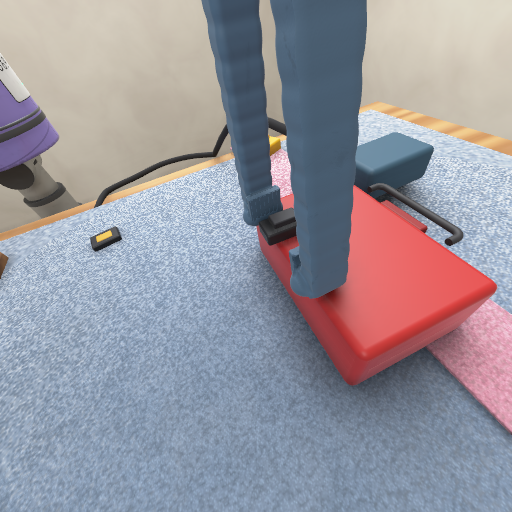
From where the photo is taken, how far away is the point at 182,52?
5.420ft

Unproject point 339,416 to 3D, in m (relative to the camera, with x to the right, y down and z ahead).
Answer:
(0.077, 0.147, 0.221)

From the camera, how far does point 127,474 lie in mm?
215

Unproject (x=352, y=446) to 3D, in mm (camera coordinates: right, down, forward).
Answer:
(83, 163, 206)

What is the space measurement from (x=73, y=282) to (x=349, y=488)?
441 millimetres

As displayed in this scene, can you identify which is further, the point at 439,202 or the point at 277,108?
the point at 277,108

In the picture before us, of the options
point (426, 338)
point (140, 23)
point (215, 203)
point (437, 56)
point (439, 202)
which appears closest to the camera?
point (426, 338)

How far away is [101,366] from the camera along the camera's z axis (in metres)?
0.286

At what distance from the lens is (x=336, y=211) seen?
0.489 feet

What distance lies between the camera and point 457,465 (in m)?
0.189

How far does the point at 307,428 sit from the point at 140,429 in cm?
16.2

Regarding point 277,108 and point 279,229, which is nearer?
point 279,229

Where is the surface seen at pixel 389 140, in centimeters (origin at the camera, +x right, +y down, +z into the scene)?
(21.5, -18.6, 38.7)

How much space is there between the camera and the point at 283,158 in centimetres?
54.4

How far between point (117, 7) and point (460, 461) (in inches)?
88.31

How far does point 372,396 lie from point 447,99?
5.291 ft

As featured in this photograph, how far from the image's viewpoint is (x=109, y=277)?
1.257 feet

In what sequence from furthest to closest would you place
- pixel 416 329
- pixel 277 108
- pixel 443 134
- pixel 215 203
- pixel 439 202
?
pixel 277 108 → pixel 443 134 → pixel 215 203 → pixel 439 202 → pixel 416 329

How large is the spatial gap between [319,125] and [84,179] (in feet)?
7.609

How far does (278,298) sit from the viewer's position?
31.2 cm

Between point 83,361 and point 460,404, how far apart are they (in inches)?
15.78

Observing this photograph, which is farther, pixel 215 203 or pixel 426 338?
pixel 215 203

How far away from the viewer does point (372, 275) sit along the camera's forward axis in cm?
22.2
